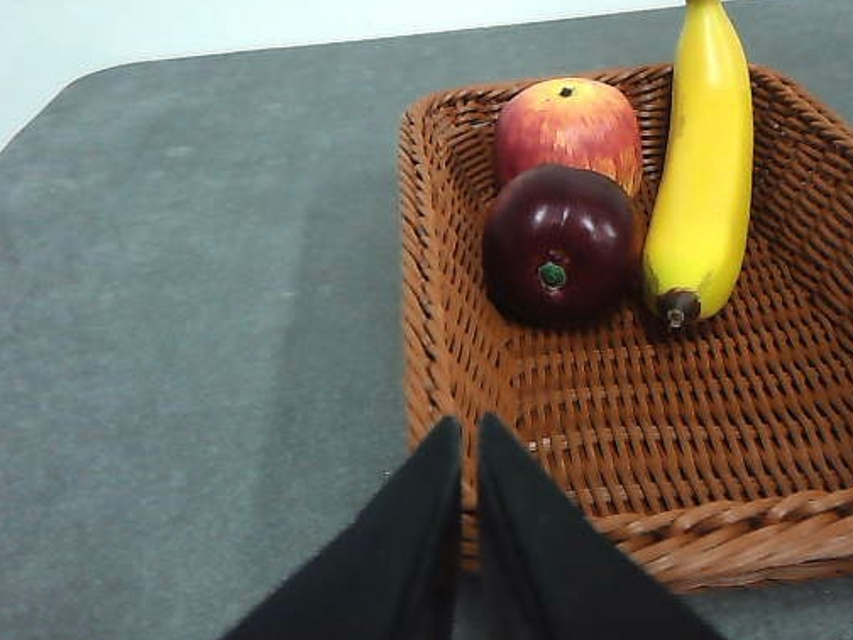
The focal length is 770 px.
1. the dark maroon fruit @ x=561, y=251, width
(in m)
~0.059 meters.
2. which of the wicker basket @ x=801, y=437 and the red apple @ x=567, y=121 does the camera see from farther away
The red apple.
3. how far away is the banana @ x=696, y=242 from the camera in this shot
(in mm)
~289 millimeters.
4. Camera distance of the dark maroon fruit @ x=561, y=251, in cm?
~28.7 centimeters.
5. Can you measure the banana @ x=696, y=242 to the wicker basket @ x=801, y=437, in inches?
~3.0 inches.
